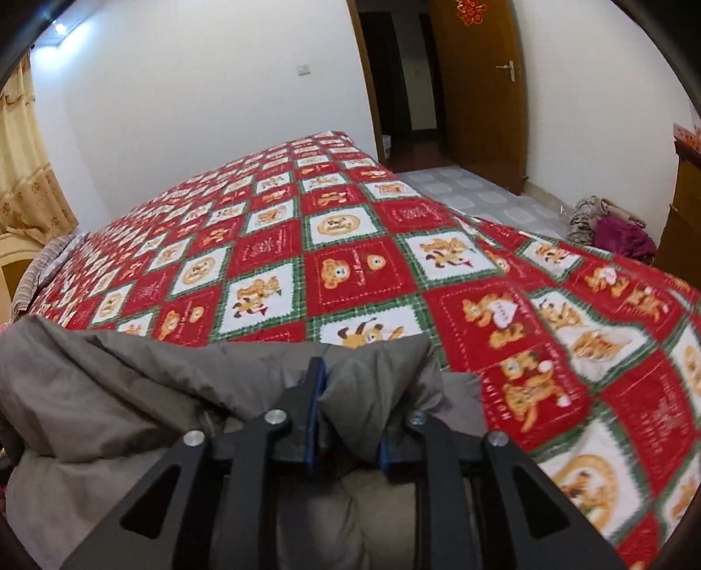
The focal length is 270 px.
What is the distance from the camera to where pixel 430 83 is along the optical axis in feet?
8.663

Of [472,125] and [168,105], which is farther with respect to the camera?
[472,125]

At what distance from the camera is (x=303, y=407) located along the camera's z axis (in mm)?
87

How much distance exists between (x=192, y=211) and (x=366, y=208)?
450 mm

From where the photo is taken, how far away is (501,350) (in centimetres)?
15.2

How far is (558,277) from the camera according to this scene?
0.227m

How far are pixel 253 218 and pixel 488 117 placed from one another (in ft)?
6.755

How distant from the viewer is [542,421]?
10.8 centimetres

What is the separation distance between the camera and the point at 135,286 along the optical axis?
34.1 centimetres

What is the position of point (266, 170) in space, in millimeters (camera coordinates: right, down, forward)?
(-203, -346, 636)

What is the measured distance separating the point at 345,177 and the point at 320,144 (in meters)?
0.428

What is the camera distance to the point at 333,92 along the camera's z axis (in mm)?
1504

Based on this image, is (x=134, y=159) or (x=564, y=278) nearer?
(x=564, y=278)

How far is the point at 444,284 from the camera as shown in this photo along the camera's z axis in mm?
209

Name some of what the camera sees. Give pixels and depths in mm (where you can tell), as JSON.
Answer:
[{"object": "yellow curtain", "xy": [22, 176]}, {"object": "coat", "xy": [132, 395]}, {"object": "open brown door", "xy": [482, 88], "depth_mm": 1329}, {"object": "bed", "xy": [359, 263], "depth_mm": 253}]

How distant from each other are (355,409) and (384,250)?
0.639ft

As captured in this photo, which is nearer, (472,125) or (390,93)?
(472,125)

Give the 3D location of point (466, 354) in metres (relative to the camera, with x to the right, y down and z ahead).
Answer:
(0.079, 0.034, 0.158)
